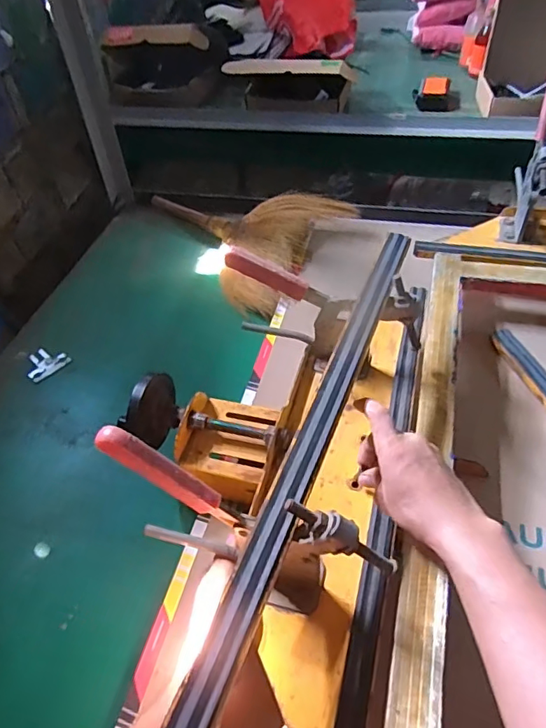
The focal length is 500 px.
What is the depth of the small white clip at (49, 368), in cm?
80.1
